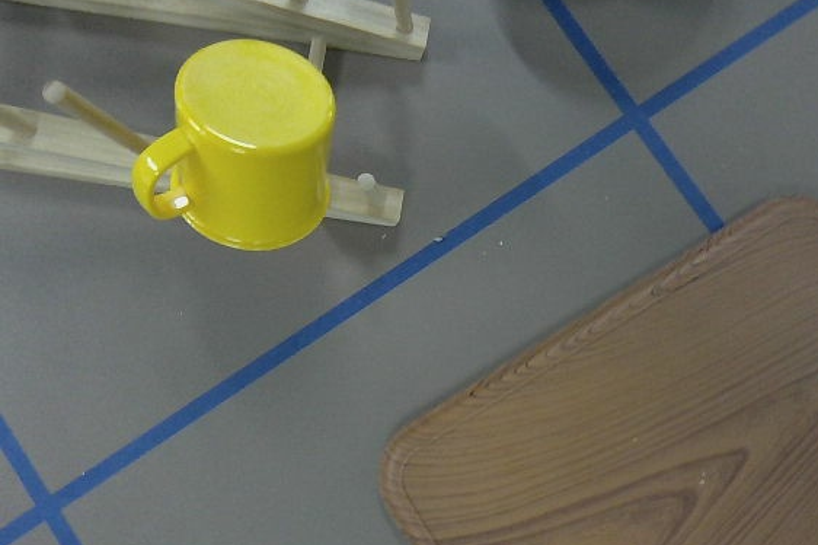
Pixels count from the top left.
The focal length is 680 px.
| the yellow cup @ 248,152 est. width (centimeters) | 7 |
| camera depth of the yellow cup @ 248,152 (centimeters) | 27 |
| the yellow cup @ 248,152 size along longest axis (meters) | 0.09 |
